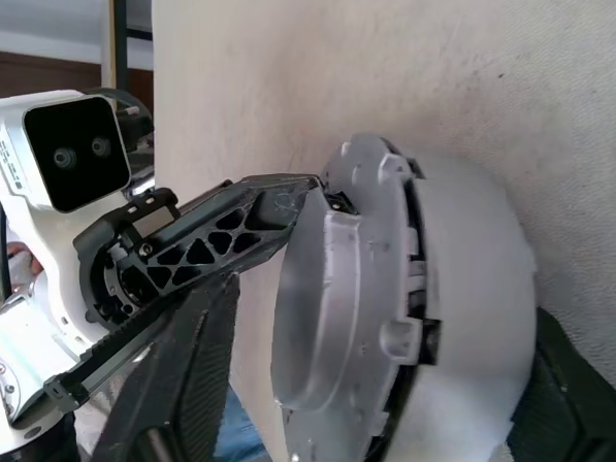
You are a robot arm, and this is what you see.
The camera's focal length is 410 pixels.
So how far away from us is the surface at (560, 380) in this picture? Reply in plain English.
The distance from the camera to the surface at (560, 380) is 3 inches.
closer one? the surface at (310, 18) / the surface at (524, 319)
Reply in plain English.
Checking the surface at (310, 18) against the surface at (524, 319), the one with less depth is the surface at (524, 319).
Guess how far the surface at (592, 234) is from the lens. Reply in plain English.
By my estimate, the surface at (592, 234) is 4 inches from the camera.
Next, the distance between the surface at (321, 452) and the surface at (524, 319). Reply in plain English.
From the surface at (321, 452) to the surface at (524, 319) it is 2 inches.
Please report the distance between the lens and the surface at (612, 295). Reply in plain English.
By my estimate, the surface at (612, 295) is 3 inches from the camera.
